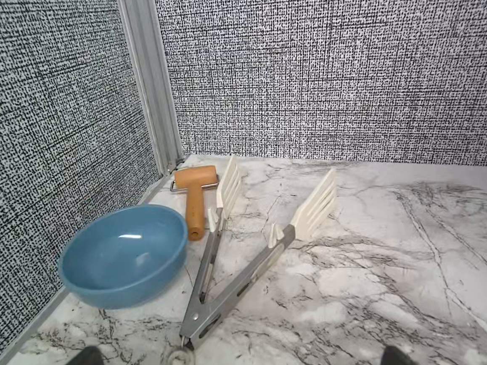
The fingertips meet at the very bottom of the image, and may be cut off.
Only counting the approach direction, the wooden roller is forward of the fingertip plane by 12 inches.
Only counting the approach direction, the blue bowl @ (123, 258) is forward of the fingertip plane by 7 inches.
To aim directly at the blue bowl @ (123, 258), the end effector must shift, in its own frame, down.
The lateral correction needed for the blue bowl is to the left.
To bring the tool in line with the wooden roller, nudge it left.
